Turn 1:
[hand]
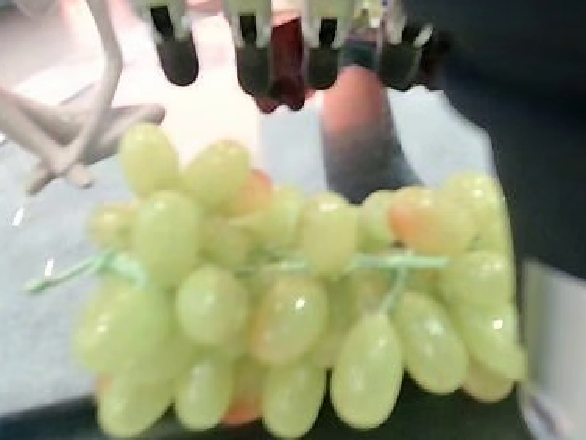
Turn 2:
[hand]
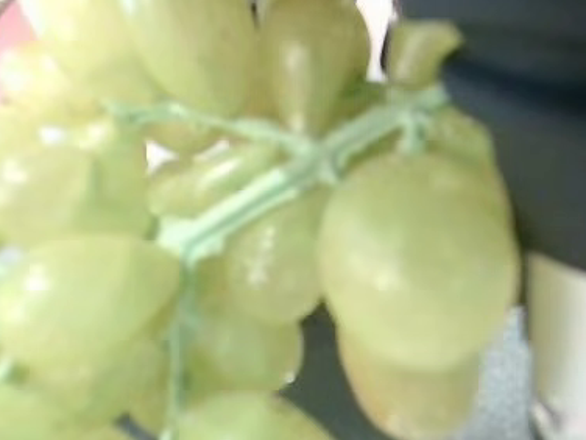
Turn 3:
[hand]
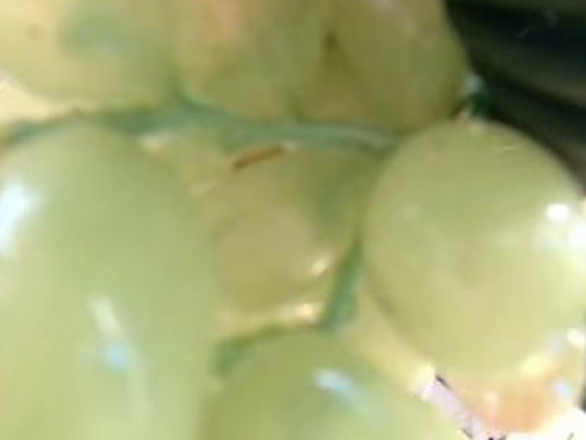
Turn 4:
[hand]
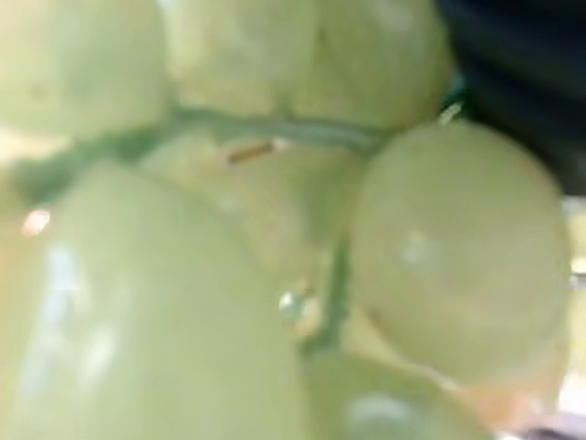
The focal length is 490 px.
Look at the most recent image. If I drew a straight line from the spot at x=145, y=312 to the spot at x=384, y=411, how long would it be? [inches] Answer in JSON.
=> {"estimate_in": 1.4}
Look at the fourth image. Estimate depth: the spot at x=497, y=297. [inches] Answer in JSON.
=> {"estimate_in": 2.6}
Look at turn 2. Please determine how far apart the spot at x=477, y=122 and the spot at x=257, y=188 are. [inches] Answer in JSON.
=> {"estimate_in": 1.8}
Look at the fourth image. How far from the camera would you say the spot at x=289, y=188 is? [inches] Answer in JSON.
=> {"estimate_in": 3.0}
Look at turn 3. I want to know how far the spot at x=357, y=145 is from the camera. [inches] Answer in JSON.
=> {"estimate_in": 3.0}
